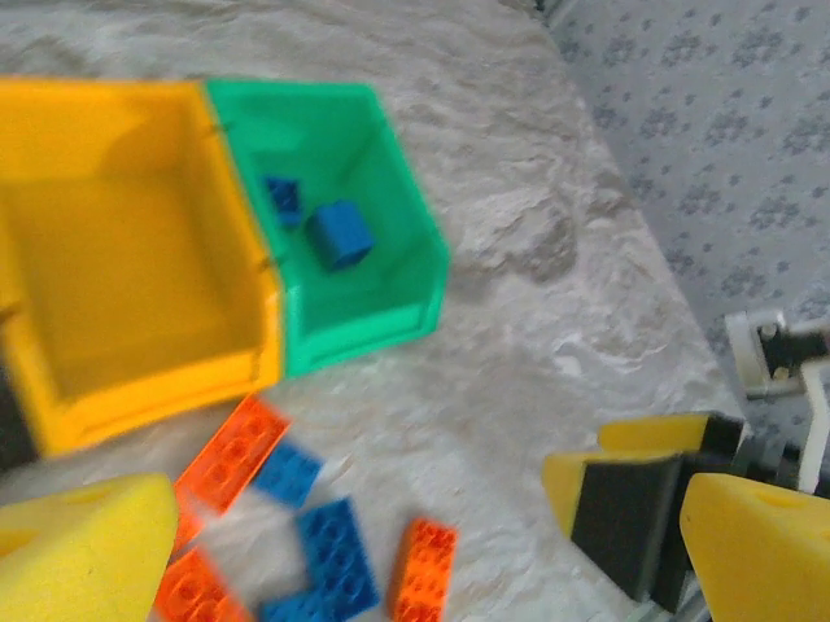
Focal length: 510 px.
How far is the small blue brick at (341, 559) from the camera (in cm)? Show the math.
Physical span ≈ 3.4 cm
Edge pixels: (308, 570), (364, 553)
Apparent span = √((364 - 308)² + (570 - 553)²) = 59 px
Distance from the camera = focal length · physical span / apparent span = 510 · 3.4 / 59 = 29.4 cm
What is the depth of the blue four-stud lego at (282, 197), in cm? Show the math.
Physical span ≈ 3.7 cm
Edge pixels: (280, 177), (287, 226)
Apparent span = √((287 - 280)² + (226 - 177)²) = 49 px
Distance from the camera = focal length · physical span / apparent span = 510 · 3.7 / 49 = 38.5 cm
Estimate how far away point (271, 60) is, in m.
0.433
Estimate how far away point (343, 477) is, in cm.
33.6
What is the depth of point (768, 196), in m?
0.578
